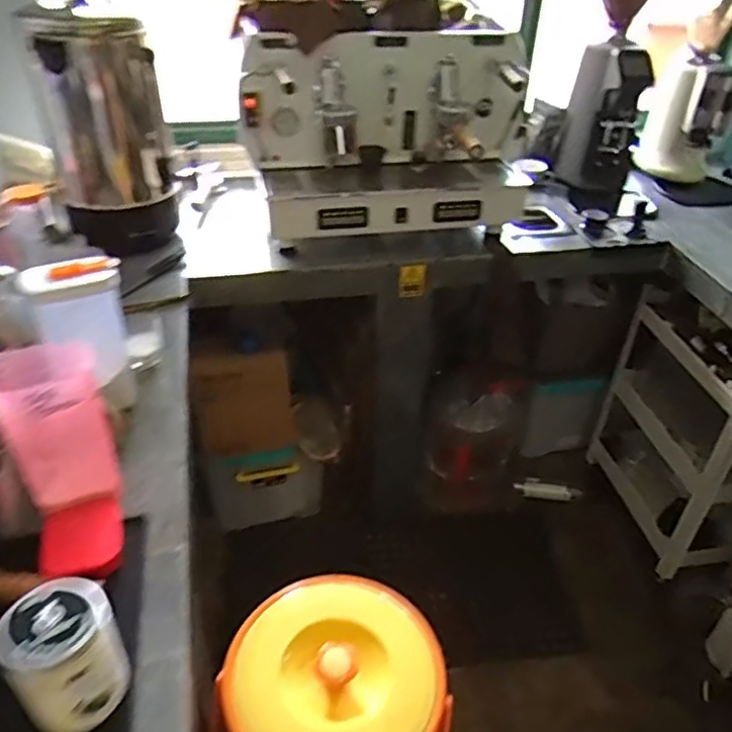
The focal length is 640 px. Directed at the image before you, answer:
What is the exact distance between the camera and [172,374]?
3.840 feet

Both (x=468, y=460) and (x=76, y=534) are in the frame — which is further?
(x=468, y=460)

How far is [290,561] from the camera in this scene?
6.478 ft

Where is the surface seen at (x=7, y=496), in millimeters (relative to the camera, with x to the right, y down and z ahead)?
(-467, 171, 841)

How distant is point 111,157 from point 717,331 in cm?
145.0

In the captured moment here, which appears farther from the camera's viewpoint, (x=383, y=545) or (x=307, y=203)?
(x=383, y=545)

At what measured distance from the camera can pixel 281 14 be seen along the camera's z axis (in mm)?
1382

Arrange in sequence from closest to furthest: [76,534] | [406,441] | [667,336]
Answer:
[76,534] < [667,336] < [406,441]

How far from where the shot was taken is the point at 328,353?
5.998 feet

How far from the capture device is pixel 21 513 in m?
0.86

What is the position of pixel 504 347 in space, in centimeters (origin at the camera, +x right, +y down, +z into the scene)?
(37.5, -5.0, 175.1)

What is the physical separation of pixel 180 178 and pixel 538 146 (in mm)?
1039

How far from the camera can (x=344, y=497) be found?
1.89 m

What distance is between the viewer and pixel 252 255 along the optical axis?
1819 mm

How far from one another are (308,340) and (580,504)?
1.00 meters

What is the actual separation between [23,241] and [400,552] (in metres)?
1.29

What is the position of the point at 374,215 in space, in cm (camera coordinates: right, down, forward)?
(1.9, -33.1, 143.0)

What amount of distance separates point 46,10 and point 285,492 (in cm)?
132.5

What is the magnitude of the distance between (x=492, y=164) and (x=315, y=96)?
0.45 meters

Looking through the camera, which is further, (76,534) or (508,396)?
(508,396)

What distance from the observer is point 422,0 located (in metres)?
1.39

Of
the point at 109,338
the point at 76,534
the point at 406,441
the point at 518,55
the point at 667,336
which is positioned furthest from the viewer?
the point at 406,441

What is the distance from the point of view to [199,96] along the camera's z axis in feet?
7.17
